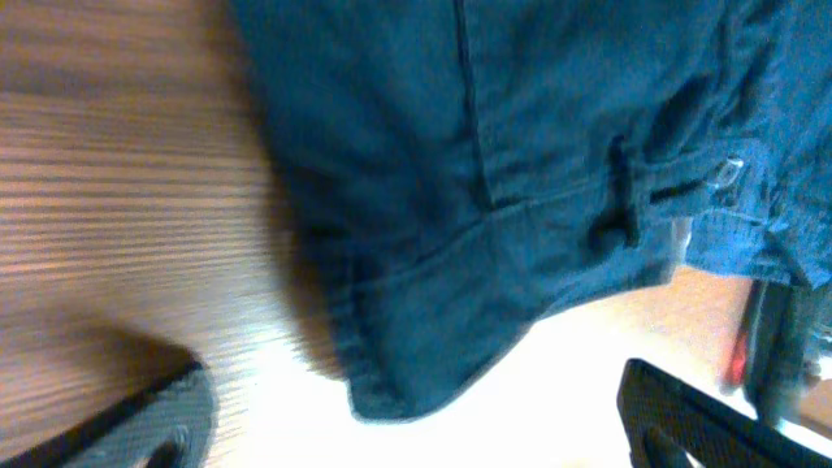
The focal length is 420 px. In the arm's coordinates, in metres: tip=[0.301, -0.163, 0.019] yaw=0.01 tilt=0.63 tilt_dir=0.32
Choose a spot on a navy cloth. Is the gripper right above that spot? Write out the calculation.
Navy cloth: at (512, 138)
Where the gripper would land: (351, 328)
Error right in the picture: about 0.057 m
Error up in the picture: about 0.051 m
Picture right, in the arm's axes = (cos(yaw), sin(yaw)) = (cos(0.01), sin(0.01)) = (1.000, 0.010)
Picture up, in the arm's axes = (-sin(yaw), cos(yaw)) = (-0.010, 1.000)
Move = error right * picture right + error up * picture up = 0.057 * (1.000, 0.010) + 0.051 * (-0.010, 1.000) = (0.056, 0.052) m
Goal = tip + move = (0.301, -0.163) + (0.056, 0.052) = (0.357, -0.111) m
Distance to move = sqrt(0.056^2 + 0.052^2) = 0.076 m
Lined up (within 0.02 m)? 0.076 >= 0.02, so no
